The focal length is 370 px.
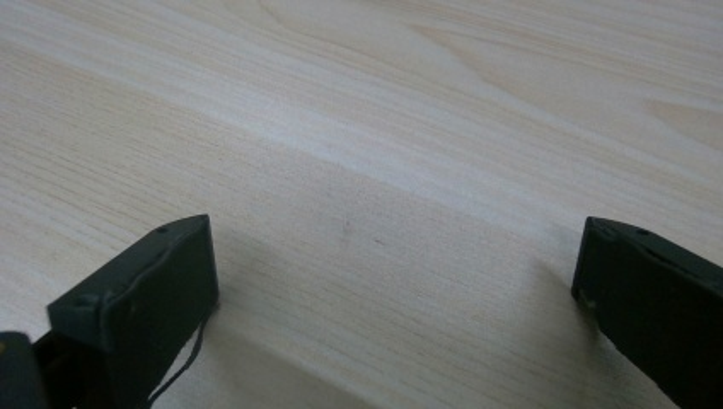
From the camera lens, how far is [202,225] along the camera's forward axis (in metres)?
0.075

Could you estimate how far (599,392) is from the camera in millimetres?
87

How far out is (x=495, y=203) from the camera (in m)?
0.107

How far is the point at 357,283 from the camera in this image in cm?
9.8

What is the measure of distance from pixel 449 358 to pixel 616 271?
0.136 feet

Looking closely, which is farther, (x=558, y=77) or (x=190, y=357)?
(x=558, y=77)

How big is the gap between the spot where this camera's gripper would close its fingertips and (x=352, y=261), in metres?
0.019

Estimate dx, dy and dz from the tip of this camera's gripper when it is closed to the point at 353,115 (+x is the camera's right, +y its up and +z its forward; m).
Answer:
(-0.011, 0.036, 0.009)

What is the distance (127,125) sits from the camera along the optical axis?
12.0cm

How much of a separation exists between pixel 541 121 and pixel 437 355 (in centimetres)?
8.0

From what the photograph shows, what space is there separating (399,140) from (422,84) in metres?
0.026

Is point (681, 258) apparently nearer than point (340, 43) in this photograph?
Yes

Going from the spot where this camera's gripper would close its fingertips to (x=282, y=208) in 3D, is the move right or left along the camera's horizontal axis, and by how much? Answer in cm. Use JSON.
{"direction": "left", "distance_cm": 3.2}

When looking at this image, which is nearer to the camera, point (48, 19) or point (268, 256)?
point (268, 256)

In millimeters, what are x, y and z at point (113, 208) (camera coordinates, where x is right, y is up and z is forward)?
(-72, -1, 108)

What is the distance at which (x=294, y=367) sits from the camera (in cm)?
8.9

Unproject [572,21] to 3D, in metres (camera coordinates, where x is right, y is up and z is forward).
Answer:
(0.082, 0.071, 0.143)

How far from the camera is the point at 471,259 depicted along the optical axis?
0.100 meters

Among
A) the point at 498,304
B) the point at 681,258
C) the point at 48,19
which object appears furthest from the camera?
the point at 48,19

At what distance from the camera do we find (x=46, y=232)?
4.12 inches

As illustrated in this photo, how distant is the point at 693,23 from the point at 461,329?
15.3 centimetres

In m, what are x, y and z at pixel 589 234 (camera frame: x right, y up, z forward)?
(0.049, -0.007, 0.079)

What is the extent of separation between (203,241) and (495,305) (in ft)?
0.236

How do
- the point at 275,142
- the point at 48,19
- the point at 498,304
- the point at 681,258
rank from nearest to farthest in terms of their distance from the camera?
the point at 681,258, the point at 498,304, the point at 275,142, the point at 48,19

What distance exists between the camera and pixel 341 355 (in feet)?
0.295

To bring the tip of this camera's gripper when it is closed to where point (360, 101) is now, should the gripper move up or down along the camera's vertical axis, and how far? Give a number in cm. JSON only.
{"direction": "up", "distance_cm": 4.1}

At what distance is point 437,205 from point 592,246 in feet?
0.133
